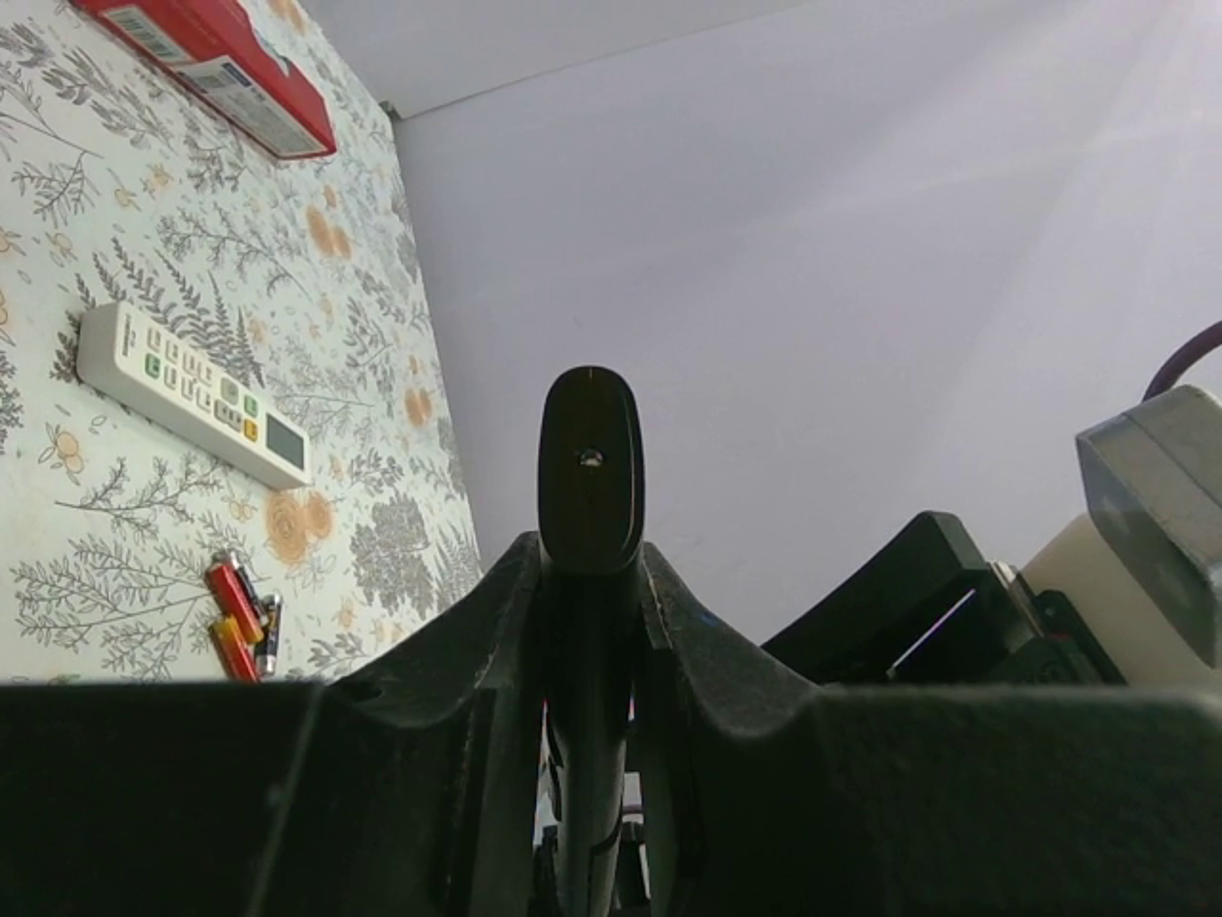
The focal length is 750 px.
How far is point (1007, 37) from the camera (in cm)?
81.7
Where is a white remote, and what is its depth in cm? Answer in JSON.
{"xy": [128, 358], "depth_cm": 30.8}
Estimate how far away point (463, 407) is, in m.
0.86
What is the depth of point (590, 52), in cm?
86.4
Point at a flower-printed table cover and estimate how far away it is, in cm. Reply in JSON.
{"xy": [277, 266], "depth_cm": 49.8}
